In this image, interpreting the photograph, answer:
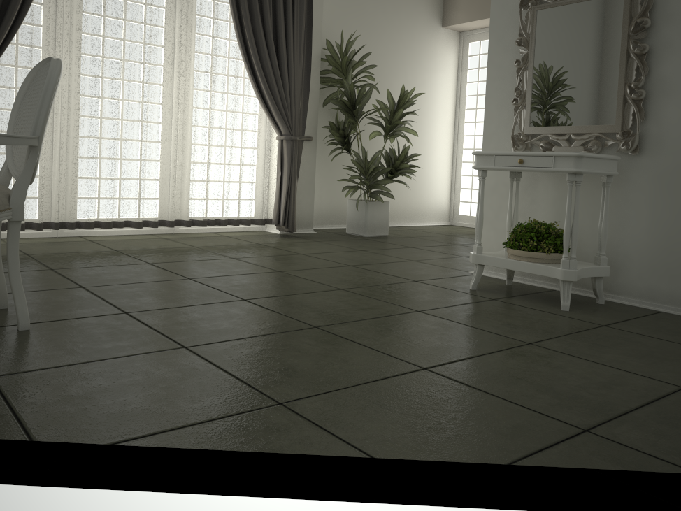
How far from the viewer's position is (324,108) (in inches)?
259

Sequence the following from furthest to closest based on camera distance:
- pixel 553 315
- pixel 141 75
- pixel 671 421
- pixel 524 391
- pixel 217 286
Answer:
pixel 141 75, pixel 217 286, pixel 553 315, pixel 524 391, pixel 671 421

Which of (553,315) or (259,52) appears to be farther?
(259,52)

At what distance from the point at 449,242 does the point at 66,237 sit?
3.43m

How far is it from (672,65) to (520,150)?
3.16 feet

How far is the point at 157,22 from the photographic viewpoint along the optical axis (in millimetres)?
4966

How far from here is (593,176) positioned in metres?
3.54

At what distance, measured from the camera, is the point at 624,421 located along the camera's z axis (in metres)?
1.77

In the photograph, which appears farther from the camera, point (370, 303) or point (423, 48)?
point (423, 48)

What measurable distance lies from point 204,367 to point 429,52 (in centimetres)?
632

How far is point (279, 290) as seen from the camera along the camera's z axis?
333 cm

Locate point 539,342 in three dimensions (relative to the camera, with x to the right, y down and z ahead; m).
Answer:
(0.81, 0.35, 2.55)

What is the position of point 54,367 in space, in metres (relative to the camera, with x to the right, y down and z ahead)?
(-0.90, 0.35, 1.97)

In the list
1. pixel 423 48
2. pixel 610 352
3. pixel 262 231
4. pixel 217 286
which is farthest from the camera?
pixel 423 48

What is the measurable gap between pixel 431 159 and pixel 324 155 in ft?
5.64

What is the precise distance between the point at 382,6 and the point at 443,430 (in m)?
6.20

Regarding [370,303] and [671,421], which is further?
[370,303]

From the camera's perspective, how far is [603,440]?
1638 mm

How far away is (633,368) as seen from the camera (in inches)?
89.1

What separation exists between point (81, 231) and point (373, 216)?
8.90 ft

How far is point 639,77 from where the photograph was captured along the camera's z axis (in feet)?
10.8

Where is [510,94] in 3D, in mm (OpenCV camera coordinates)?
(1103, -1040, 3929)

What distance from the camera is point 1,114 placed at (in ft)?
14.3
